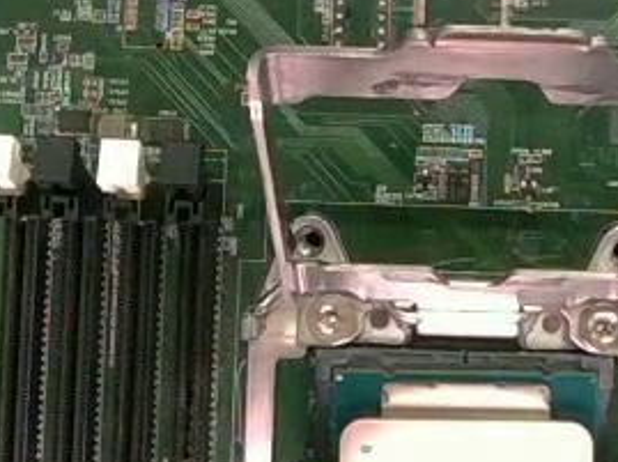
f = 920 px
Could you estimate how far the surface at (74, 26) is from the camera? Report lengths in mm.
167 millimetres
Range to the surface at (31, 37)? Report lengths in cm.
16.8 centimetres
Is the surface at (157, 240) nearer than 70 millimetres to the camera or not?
no
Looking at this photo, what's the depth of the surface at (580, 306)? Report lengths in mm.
153 millimetres
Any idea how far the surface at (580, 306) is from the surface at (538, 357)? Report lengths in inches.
0.5 inches
